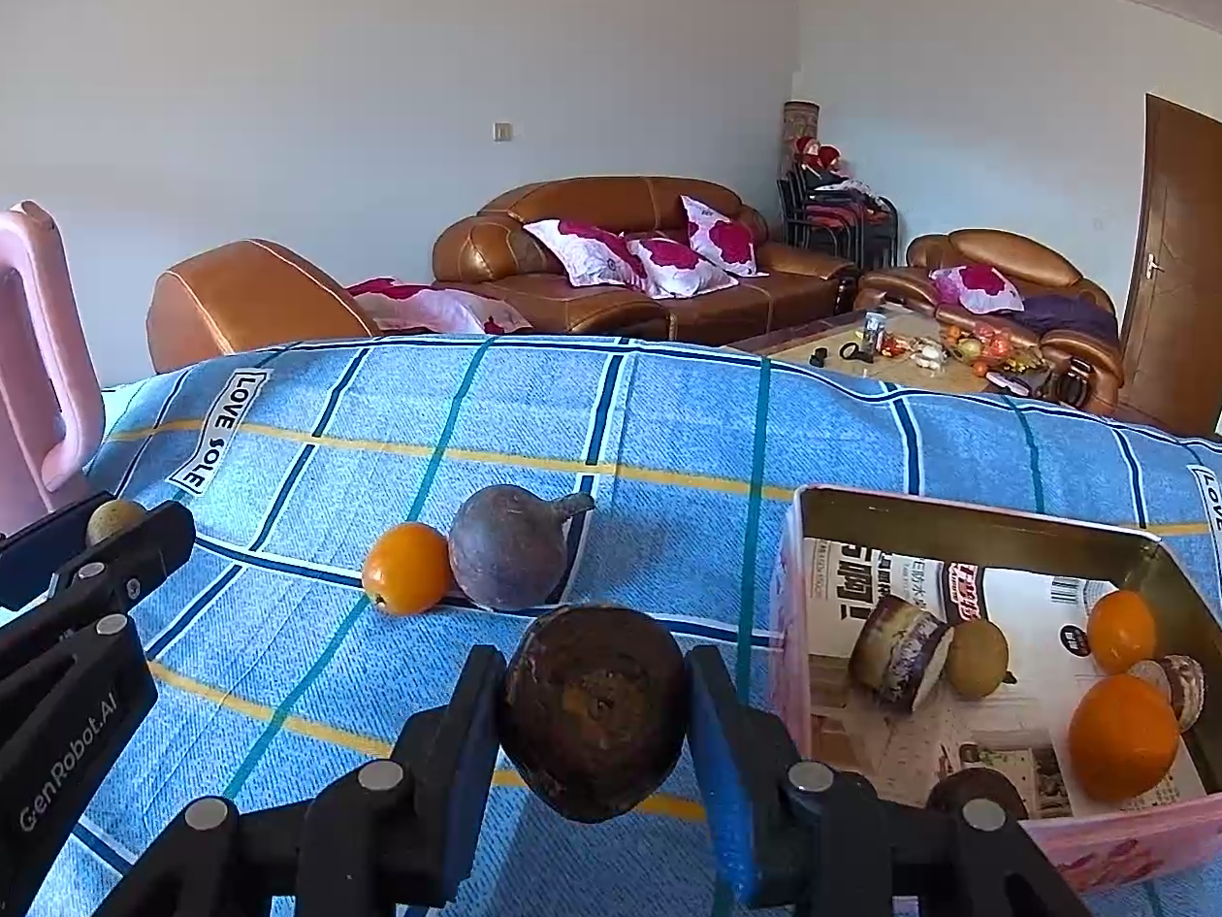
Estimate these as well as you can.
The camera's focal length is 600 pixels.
Starting from the middle of the photo, should the arm slide right or left to touch the pink box @ (1085, 545)?
=> Right.
Is it false that the pink box @ (1085, 545) sits left of the photo's centre?
=> Yes.
